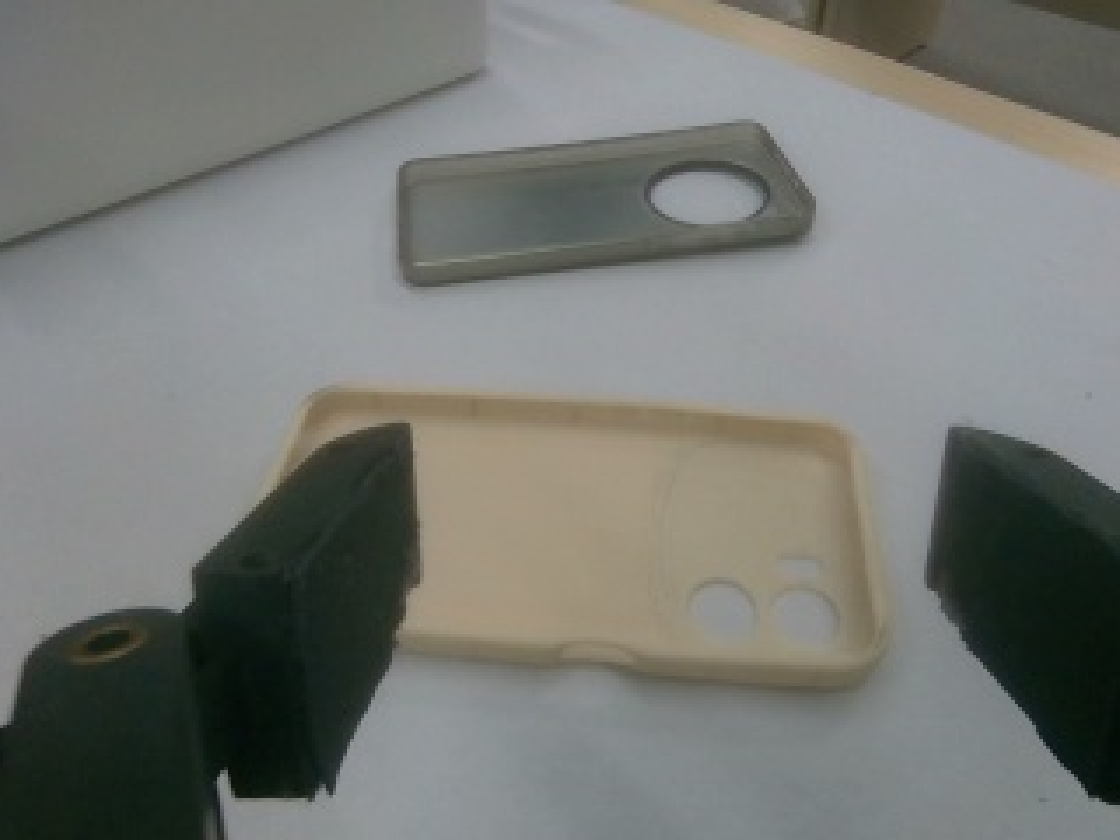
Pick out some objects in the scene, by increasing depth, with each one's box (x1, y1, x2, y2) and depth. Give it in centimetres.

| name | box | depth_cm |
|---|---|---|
| beige phone case | [273, 388, 886, 686] | 20.8 |
| gray translucent phone case | [399, 122, 816, 287] | 31.2 |

